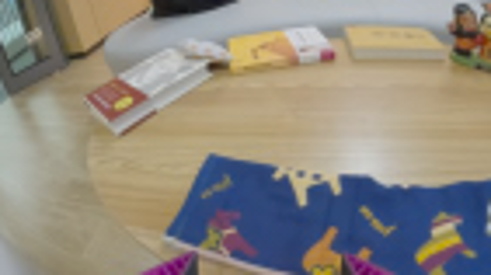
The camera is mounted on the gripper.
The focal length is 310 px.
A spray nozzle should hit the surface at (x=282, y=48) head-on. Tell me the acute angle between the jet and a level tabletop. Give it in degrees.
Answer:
88
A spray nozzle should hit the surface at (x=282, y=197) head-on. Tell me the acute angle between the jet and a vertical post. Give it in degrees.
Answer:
3
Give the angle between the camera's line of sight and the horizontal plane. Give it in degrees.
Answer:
38
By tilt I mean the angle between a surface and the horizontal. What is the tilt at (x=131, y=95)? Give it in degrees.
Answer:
3
